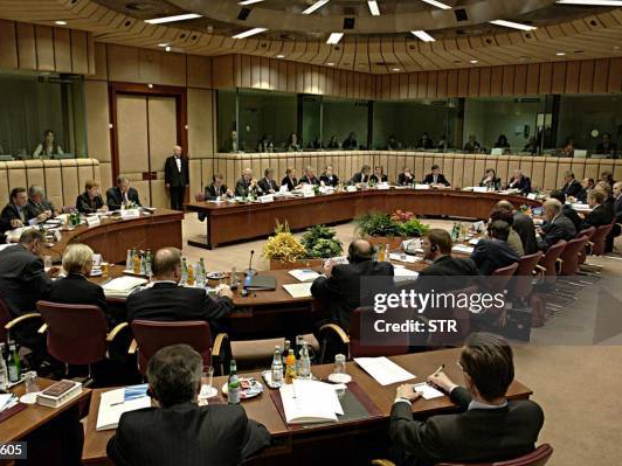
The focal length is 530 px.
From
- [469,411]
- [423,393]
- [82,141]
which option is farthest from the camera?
[82,141]

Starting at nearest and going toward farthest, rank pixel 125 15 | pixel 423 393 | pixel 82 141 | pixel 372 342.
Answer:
1. pixel 423 393
2. pixel 372 342
3. pixel 125 15
4. pixel 82 141

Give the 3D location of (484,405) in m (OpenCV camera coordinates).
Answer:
(0.67, 0.67, 2.07)

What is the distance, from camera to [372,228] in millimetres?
6654

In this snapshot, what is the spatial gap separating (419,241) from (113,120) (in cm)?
727

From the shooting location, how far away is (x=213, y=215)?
8.70 metres

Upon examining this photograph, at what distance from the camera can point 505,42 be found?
9.90 meters

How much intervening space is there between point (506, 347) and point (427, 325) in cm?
233

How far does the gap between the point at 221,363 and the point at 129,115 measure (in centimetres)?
850

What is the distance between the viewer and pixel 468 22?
9.04 meters

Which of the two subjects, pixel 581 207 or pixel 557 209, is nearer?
pixel 557 209

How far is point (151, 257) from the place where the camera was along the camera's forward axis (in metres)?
4.90

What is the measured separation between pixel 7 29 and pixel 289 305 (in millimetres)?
6824

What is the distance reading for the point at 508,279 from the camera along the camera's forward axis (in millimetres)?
5040

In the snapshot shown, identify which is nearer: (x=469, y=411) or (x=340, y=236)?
(x=469, y=411)

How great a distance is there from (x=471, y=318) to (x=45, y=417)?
3.90 m

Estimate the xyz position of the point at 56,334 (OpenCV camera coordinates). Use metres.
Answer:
(-1.77, 0.71, 3.65)

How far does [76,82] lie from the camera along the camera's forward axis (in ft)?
31.3

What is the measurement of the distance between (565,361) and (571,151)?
9.18 m

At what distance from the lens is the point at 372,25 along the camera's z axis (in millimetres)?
9646

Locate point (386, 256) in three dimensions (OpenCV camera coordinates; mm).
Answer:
(783, 244, 5545)

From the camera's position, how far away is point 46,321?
143 inches

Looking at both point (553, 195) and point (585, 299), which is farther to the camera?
point (553, 195)
